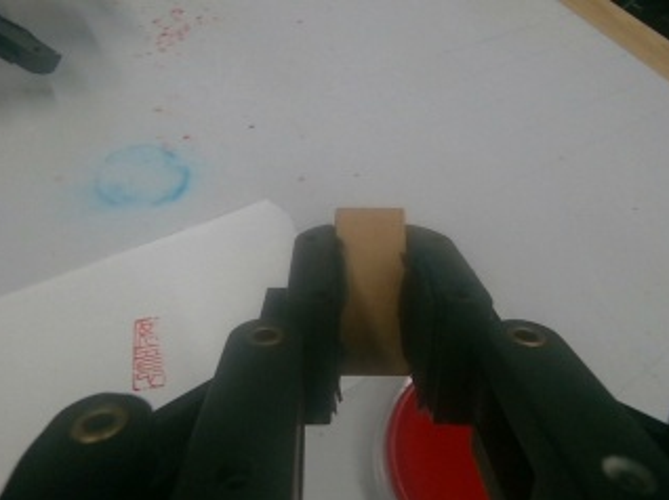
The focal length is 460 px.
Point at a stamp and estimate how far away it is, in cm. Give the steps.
Position in the image: (371, 284)
Opposite edges: (370, 208), (373, 374)
Size in the image = sqrt((373 - 370)**2 + (374 - 208)**2) = 166 px
Real size ~ 3.9 cm
Distance = focal length * real size / size in the image = 460 * 3.9 / 166 = 10.8 cm
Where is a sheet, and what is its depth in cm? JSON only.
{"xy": [95, 347], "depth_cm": 19.3}
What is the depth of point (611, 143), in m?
0.307
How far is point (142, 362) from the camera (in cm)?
19.2
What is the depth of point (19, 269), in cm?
20.9
